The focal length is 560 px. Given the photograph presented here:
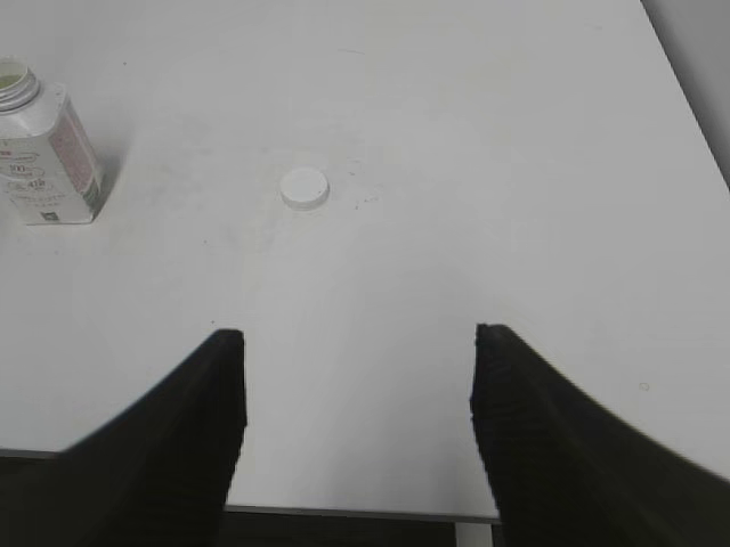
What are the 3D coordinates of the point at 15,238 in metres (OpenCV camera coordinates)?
(-0.271, -0.011, 0.434)

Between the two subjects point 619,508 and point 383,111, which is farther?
point 383,111

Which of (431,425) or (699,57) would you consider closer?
(431,425)

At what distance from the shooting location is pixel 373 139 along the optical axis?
50.7 centimetres

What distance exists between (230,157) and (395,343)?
22.7 centimetres

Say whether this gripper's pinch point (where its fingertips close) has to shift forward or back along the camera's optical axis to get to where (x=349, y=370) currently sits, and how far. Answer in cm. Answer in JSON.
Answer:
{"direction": "forward", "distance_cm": 25.0}

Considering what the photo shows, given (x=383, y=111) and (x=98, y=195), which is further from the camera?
(x=383, y=111)

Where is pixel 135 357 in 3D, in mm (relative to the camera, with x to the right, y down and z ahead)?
(-155, 70, 376)

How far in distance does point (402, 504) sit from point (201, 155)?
330 millimetres

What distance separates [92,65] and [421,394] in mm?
465

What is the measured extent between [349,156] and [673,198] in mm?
273

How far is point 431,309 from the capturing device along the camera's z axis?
1.314ft

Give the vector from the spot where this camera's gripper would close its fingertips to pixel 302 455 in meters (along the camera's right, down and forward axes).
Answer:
(-0.038, 0.097, 0.218)

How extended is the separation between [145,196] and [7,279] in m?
0.12

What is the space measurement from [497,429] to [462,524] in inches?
10.55

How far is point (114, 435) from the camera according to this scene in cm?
7.9

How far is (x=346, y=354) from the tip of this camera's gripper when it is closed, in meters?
0.26

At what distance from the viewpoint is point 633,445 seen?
76mm

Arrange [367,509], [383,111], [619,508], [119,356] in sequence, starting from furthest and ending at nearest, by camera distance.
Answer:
[383,111] > [119,356] > [367,509] > [619,508]

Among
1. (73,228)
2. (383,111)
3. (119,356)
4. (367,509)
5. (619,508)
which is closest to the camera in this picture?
(619,508)

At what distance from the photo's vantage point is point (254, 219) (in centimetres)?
44.9

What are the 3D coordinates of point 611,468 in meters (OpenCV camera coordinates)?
(0.030, 0.027, 0.070)

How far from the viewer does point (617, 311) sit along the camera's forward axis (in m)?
0.40

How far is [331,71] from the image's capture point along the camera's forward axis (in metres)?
0.56

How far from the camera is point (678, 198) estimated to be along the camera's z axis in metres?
0.47

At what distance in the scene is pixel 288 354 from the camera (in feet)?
1.24

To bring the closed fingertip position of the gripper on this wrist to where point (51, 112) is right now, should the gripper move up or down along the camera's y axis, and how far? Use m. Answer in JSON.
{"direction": "up", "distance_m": 0.119}
